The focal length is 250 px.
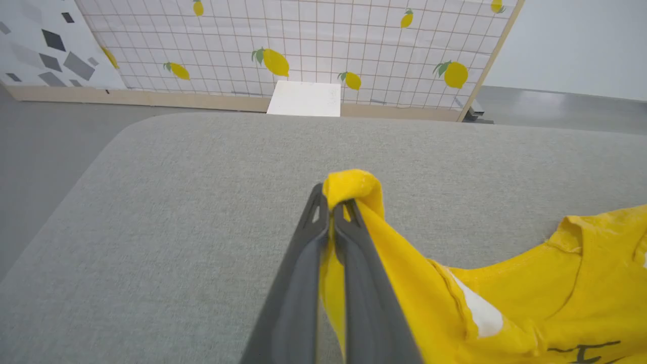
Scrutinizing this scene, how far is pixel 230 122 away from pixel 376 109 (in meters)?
0.650

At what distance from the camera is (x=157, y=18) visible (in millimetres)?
702

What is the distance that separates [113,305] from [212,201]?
0.390 feet

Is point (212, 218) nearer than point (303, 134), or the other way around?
point (212, 218)

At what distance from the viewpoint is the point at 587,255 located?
0.692 ft

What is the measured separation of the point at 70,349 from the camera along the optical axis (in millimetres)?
179

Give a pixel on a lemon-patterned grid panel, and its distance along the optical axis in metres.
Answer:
(303, 45), 0.749 metres

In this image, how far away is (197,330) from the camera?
0.188 m

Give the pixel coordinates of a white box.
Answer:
(305, 98)

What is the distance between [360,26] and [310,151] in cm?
55.8

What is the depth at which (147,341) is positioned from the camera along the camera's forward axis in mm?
183

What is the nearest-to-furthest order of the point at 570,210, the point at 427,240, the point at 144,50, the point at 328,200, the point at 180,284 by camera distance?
the point at 328,200 → the point at 180,284 → the point at 427,240 → the point at 570,210 → the point at 144,50

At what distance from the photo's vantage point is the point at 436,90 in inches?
32.81

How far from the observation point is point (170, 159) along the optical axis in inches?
12.21

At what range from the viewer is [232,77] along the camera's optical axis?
83.8cm

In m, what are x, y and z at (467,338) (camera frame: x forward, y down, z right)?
(0.157, 0.110, 0.096)

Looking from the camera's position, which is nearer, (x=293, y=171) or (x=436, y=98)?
(x=293, y=171)

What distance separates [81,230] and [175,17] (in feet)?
2.302

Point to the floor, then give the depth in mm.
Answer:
(46, 131), 867 mm

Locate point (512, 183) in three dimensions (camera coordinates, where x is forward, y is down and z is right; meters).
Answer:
(0.287, 0.014, 0.227)
